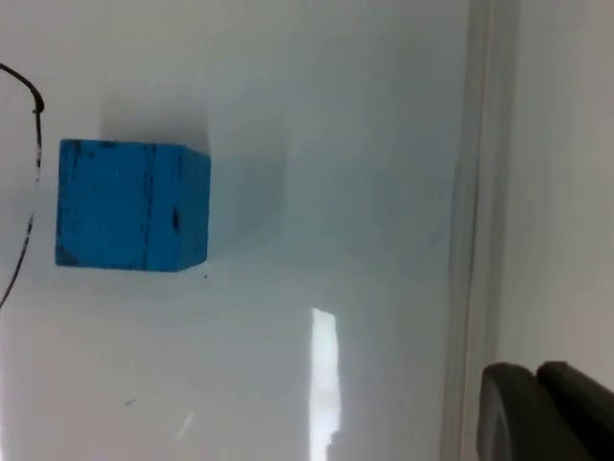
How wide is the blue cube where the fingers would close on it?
A grasp on the blue cube requires a jaw opening of about 0.065 m.
